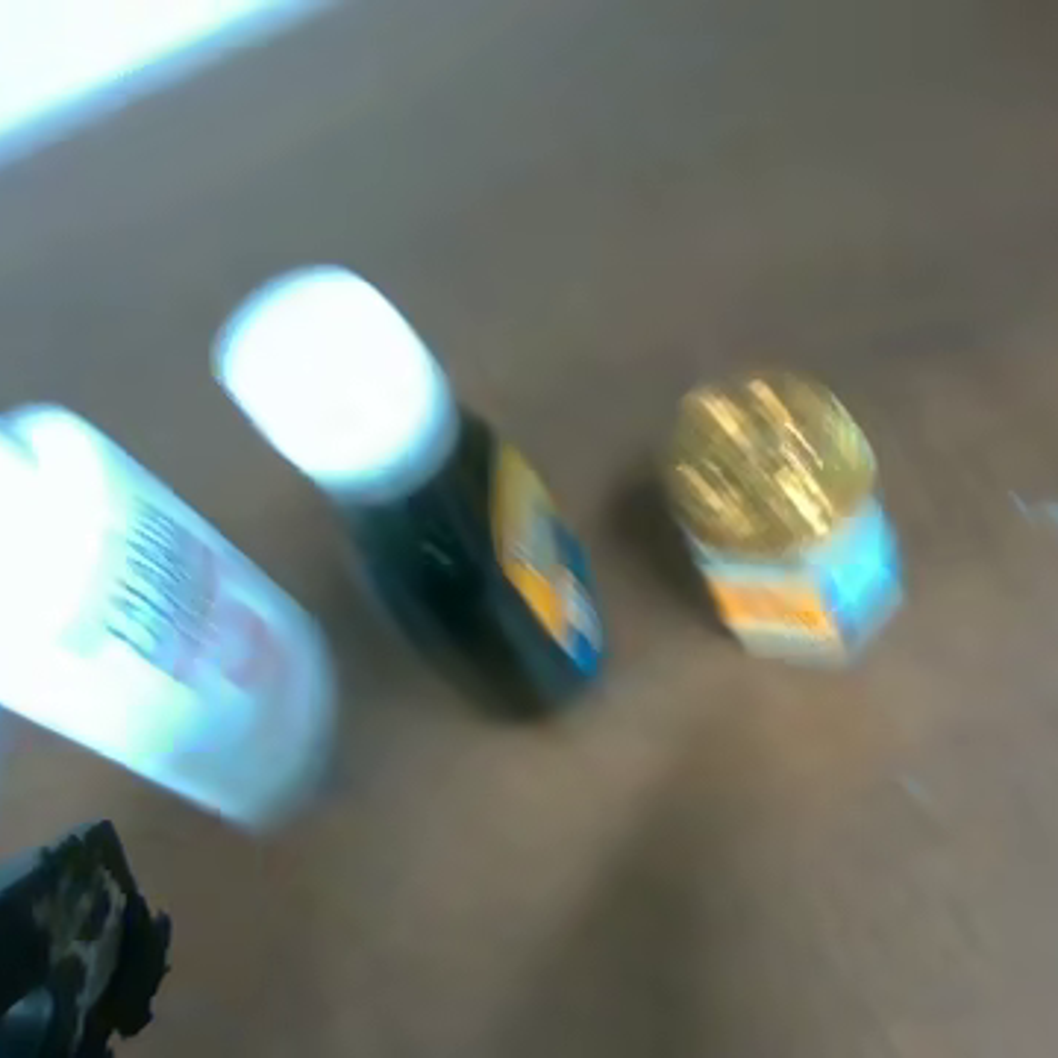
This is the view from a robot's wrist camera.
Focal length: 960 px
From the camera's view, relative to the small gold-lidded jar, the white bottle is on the left.
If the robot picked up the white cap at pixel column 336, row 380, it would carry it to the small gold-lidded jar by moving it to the right in the frame.
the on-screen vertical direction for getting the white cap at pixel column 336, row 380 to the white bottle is down
